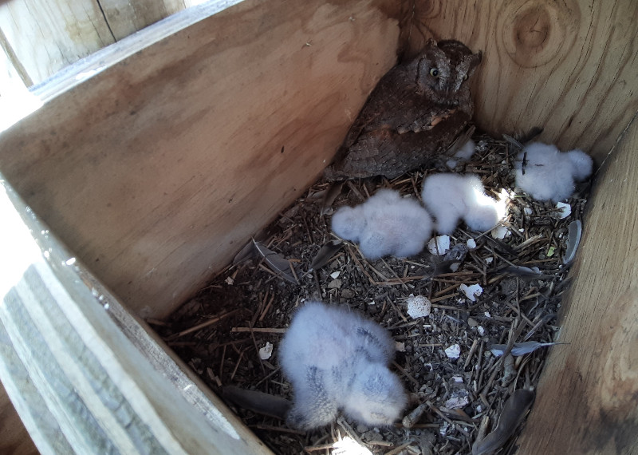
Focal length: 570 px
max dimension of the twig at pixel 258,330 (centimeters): 4
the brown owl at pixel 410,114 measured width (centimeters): 8
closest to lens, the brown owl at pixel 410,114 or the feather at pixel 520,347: feather
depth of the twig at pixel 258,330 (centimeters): 43
